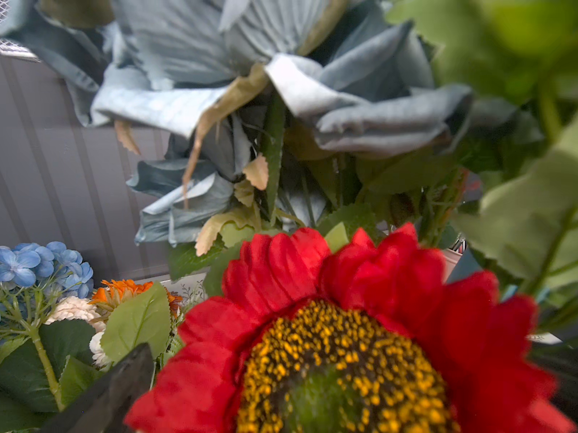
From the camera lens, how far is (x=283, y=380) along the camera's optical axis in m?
0.06

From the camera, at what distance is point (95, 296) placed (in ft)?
0.90

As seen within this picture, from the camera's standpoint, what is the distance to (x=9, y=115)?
1.002 feet

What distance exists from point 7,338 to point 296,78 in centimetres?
43.2

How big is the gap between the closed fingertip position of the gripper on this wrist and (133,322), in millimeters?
243

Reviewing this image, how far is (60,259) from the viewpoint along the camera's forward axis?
1.040ft

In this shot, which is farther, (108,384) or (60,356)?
(60,356)

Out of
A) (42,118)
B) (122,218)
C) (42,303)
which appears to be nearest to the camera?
(42,303)

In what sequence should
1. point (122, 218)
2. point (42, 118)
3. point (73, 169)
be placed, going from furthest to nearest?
point (122, 218) > point (73, 169) > point (42, 118)

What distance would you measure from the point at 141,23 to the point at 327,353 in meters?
0.08

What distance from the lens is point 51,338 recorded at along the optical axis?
0.920ft

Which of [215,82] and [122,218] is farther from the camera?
[122,218]

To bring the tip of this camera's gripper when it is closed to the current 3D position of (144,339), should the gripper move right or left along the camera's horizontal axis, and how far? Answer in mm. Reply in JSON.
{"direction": "left", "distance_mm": 159}

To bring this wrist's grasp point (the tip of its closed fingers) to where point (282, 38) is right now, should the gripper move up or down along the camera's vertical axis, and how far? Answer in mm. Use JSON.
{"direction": "up", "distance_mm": 88}

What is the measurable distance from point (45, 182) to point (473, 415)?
0.52 m

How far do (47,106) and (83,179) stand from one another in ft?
0.34

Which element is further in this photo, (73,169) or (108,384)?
(73,169)

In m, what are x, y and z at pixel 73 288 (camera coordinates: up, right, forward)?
(-0.101, -0.323, 0.338)

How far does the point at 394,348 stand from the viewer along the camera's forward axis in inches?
2.34

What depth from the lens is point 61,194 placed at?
0.37m

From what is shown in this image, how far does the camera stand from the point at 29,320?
0.28m

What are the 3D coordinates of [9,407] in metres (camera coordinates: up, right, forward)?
(-0.170, -0.266, 0.211)

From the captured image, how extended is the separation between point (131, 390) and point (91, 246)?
46.1 centimetres

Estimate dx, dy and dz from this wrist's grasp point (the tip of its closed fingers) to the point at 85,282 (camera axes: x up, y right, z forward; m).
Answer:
(-0.043, -0.299, 0.247)

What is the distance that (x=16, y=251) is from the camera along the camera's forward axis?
27.0 centimetres

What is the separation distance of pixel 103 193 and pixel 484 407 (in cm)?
50.2

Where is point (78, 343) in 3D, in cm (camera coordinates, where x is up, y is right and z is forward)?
(-14.5, -25.8, 27.7)
